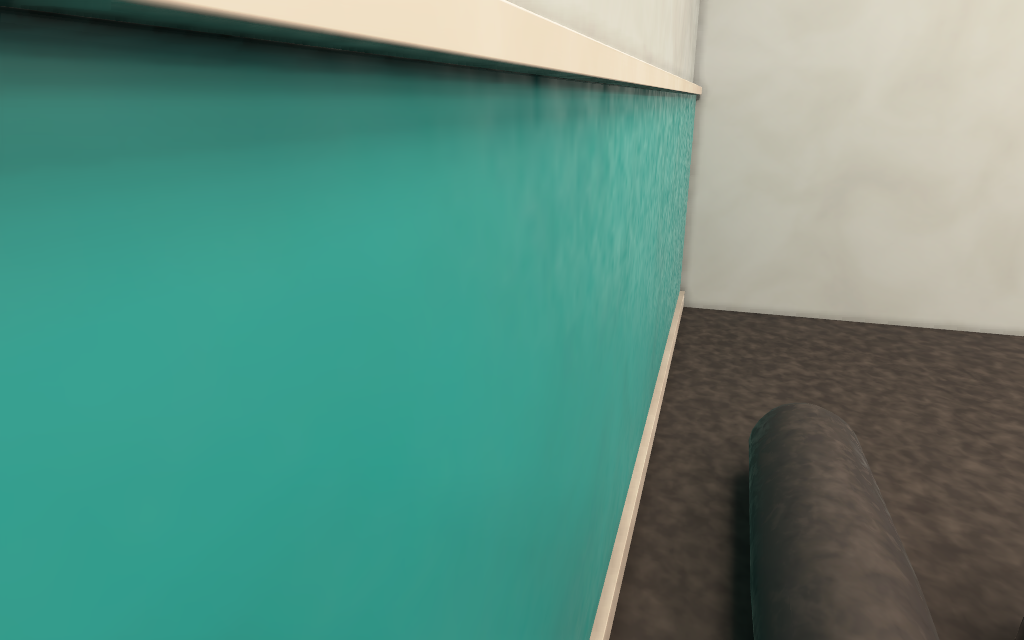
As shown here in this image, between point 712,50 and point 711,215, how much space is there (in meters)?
0.672

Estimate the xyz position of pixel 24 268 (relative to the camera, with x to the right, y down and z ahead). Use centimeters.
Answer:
(-10.0, -1.1, 11.0)

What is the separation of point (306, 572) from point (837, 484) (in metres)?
1.068

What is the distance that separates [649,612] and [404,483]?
3.211 feet

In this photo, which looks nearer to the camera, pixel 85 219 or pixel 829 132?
pixel 85 219

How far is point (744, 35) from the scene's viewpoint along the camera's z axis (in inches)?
83.74

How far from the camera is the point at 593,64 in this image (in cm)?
46.1

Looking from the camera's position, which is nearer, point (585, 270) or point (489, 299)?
point (489, 299)

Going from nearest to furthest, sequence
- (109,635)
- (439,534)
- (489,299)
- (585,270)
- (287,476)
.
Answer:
1. (109,635)
2. (287,476)
3. (439,534)
4. (489,299)
5. (585,270)

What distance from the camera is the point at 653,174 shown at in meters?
1.114

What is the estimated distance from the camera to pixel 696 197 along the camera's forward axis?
94.66 inches

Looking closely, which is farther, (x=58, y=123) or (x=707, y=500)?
(x=707, y=500)

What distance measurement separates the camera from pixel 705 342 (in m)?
2.210

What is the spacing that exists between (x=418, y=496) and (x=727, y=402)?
1.677 metres

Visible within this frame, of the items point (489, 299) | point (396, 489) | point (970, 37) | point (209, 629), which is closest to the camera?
point (209, 629)

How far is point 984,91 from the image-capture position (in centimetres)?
193.5

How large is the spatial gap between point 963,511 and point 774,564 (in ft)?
2.429

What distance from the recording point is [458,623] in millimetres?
352

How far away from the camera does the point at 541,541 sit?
0.537 meters

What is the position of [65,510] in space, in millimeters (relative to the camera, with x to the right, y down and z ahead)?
(-102, 43, 122)

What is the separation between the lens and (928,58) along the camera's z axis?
6.418 ft

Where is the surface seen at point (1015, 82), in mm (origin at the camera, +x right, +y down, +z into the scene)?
(1783, -841, 1897)

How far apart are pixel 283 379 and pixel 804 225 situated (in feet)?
8.300
